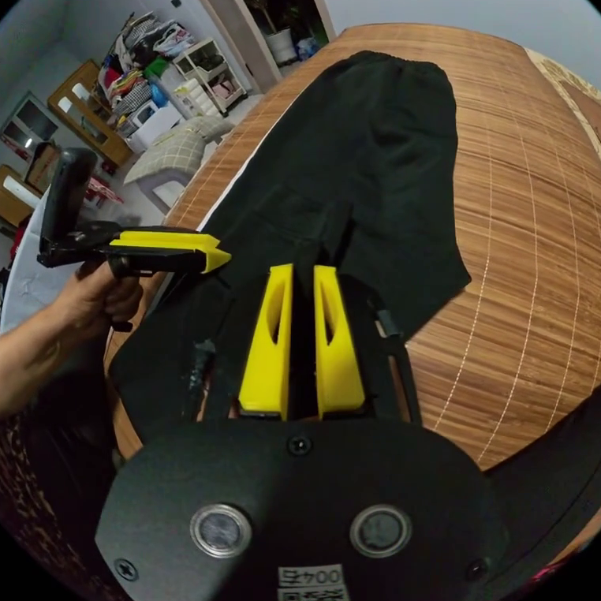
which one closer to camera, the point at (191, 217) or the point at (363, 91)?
point at (363, 91)

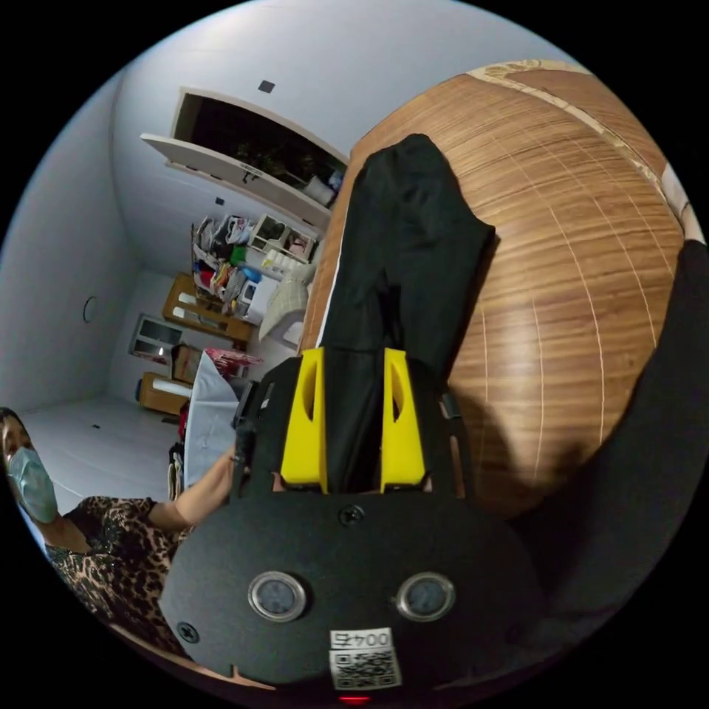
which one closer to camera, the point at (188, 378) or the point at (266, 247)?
point at (266, 247)

